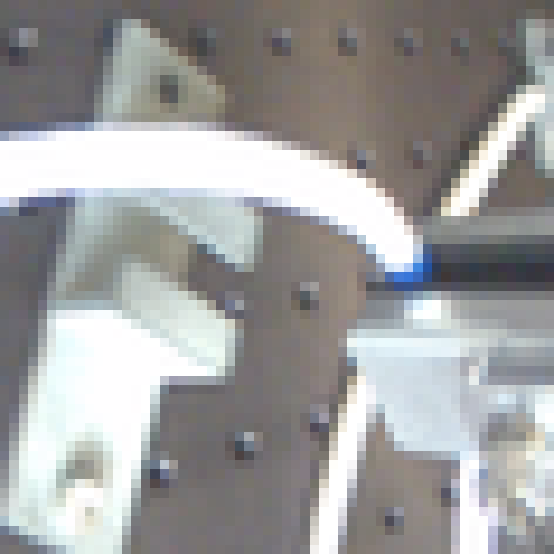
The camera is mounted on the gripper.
Find the depth of the point at column 455, row 502. Use millimetres. No need to be exact. Don't use digits. -> Two hundred eighty-six millimetres
Which one is closer to the lens, the point at column 154, row 492 or the point at column 446, row 464, in this image? -> The point at column 154, row 492
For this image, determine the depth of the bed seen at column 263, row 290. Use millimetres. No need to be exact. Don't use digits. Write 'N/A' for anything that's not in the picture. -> N/A
